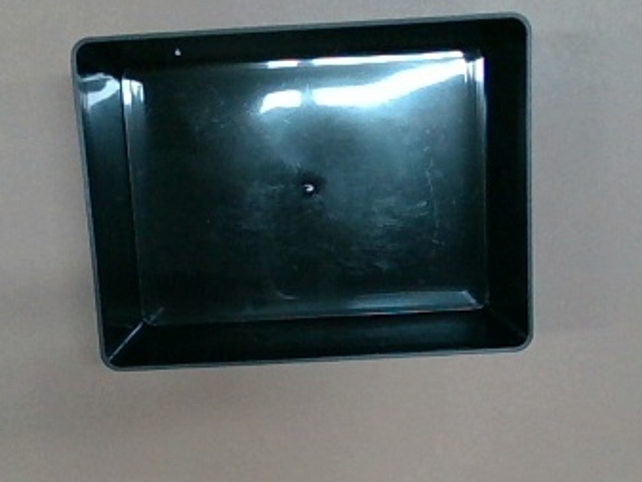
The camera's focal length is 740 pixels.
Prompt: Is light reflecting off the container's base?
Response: Yes, it is.

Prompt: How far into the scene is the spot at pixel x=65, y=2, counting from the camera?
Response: about 0.610 metres

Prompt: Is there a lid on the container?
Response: No, its top is open.

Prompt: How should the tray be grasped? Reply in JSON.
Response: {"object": "tray", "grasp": "pinch one side wall at the rim", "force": "gentle", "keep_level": true}

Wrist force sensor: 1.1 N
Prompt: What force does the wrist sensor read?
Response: 1.1 N

